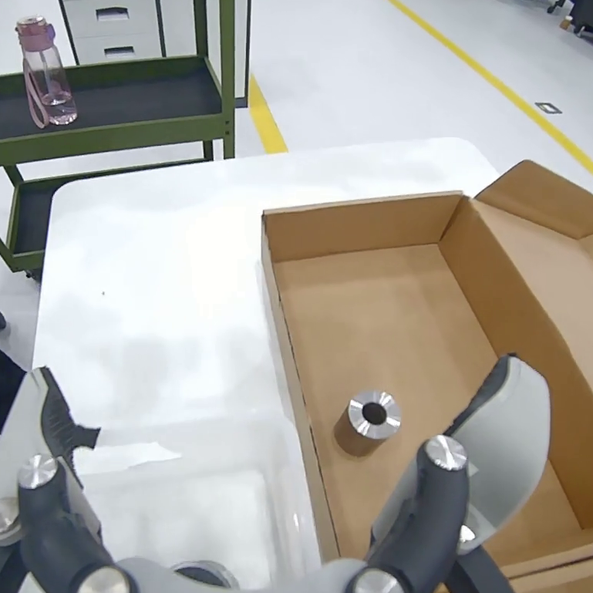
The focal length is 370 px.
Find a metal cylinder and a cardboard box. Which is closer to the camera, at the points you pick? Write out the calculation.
Metal cylinder: pixel (372, 417), depth ≈ 27.4 cm
Cardboard box: pixel (406, 298), depth ≈ 37.7 cm
Depths: 27.4 < 37.7
Answer: metal cylinder
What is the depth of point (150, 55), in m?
1.657
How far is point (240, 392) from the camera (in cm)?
33.5
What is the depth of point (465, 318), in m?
0.362
